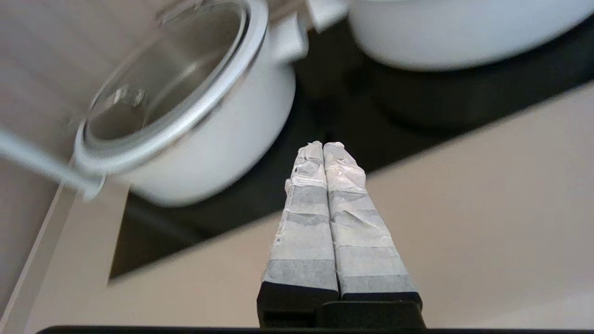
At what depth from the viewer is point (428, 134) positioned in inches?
12.82

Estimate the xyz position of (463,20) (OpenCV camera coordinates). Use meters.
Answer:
(0.165, -0.149, 0.299)

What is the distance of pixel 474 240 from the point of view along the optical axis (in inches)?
10.10

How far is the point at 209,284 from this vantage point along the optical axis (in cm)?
34.7

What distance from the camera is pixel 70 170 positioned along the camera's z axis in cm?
53.2

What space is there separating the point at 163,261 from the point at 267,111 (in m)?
0.24

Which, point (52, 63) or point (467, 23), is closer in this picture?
point (467, 23)

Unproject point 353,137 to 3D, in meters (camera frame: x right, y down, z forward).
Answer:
(0.067, -0.040, 0.366)

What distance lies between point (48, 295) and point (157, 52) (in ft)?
1.42

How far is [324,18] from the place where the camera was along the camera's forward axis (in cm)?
39.0

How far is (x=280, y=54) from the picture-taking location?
0.39 meters

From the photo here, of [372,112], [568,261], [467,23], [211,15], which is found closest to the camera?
[568,261]

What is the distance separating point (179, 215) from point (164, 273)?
80 millimetres

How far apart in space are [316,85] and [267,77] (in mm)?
91

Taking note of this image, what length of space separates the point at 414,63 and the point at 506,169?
0.541 feet

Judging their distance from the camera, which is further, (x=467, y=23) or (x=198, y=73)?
(x=198, y=73)

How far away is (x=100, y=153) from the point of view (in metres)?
0.37

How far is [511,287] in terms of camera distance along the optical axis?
230 mm

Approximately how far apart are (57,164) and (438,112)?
59.7cm

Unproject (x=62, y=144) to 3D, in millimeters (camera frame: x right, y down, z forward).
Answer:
(-500, -54, 638)

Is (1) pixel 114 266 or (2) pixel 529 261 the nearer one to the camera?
(2) pixel 529 261

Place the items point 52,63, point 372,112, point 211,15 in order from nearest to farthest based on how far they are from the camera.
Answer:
point 372,112, point 211,15, point 52,63

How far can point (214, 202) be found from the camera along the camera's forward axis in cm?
40.8
